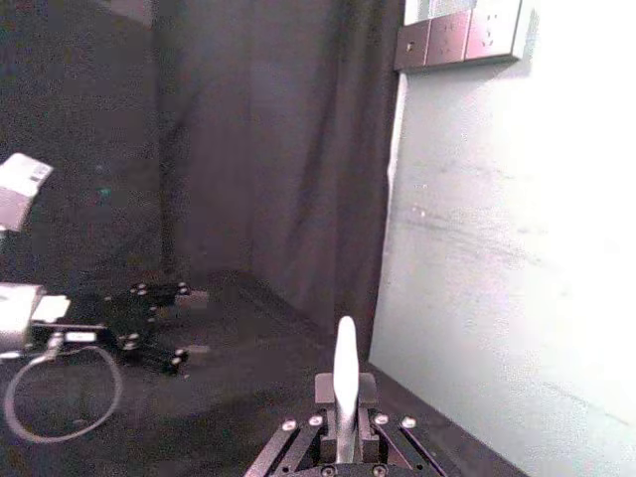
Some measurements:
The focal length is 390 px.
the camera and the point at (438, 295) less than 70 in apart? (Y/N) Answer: Y.
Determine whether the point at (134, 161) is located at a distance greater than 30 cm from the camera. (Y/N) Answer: Y.
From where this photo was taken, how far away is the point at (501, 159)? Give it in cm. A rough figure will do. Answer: 69 cm.
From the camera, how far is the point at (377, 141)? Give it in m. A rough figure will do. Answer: 0.86 m.
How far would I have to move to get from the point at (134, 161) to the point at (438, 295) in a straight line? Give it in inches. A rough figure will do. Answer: 26 in.
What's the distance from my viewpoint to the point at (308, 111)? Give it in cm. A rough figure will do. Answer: 83 cm.
